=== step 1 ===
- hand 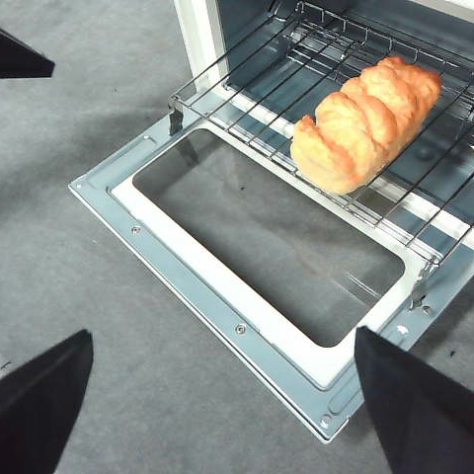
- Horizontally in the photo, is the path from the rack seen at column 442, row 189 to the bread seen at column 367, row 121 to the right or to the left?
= left
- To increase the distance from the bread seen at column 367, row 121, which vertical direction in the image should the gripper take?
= down
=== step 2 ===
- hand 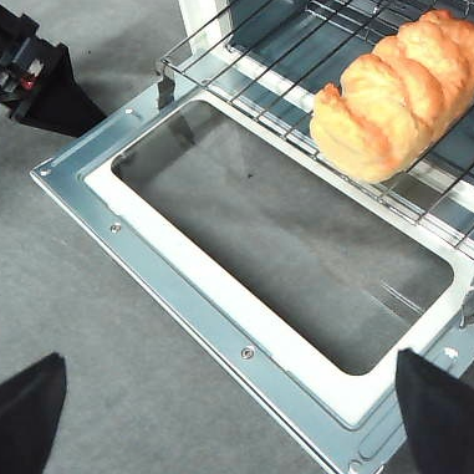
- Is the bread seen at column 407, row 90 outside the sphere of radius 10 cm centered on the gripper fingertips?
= yes
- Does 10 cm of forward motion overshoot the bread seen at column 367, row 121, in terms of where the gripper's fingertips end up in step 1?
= no
